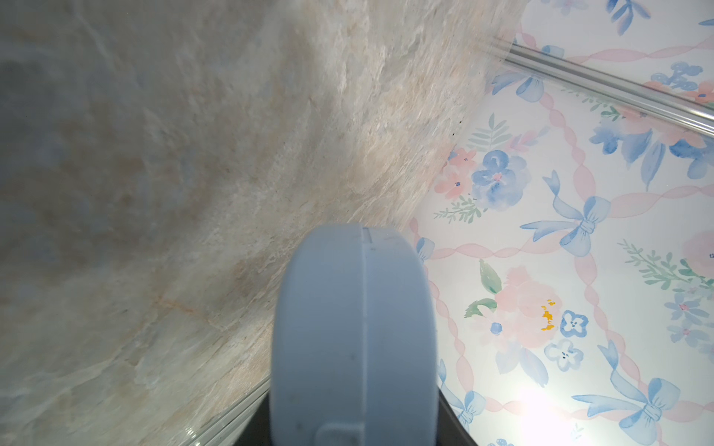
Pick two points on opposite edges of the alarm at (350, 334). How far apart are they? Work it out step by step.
Physical span ≈ 3.8 cm
Opposite edges: (272, 334), (436, 334)
Span in the image = 436 - 272 = 164 px
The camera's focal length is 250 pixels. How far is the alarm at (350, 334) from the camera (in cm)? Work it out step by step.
Distance = focal length * physical span / span in the image = 250 * 3.8 / 164 = 5.8 cm
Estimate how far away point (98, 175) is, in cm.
7.2
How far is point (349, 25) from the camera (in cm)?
12.6
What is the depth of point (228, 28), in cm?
8.1
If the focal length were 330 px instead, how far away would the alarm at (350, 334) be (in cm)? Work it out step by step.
Distance = focal length * physical span / span in the image = 330 * 3.8 / 164 = 7.6 cm
